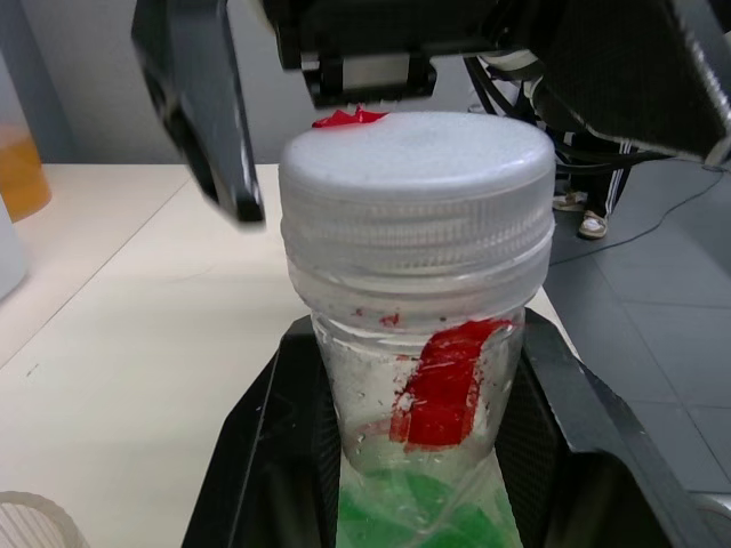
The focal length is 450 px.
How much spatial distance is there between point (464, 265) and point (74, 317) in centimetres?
39.0

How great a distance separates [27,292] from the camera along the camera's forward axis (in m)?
0.384

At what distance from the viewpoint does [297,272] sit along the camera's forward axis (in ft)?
0.200

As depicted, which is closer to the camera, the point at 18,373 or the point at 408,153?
the point at 408,153

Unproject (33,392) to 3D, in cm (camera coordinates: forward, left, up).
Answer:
(29.2, 21.8, -8.1)

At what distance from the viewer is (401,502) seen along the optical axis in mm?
73

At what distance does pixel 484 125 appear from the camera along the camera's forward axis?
0.218 feet

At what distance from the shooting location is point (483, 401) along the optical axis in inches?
2.49

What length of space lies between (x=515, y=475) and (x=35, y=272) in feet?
1.563

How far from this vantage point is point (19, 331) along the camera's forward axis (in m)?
0.343

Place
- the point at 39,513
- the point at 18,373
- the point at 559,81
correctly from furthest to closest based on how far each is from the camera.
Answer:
the point at 18,373 → the point at 39,513 → the point at 559,81

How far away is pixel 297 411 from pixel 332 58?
88 millimetres

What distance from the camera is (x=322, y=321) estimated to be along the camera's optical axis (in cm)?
6.2

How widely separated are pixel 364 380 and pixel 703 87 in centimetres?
6.6

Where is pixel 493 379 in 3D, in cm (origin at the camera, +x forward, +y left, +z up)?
(6.3, -1.8, -1.5)

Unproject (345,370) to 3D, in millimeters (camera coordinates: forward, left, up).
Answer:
(63, 3, -14)

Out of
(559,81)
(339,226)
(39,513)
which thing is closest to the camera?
(339,226)

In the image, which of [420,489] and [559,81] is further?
[559,81]

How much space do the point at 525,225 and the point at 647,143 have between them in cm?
4.1

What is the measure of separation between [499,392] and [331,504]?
0.095ft

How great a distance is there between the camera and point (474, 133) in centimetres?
6.4

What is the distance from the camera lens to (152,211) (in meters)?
0.519

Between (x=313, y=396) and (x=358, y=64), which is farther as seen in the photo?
(x=358, y=64)
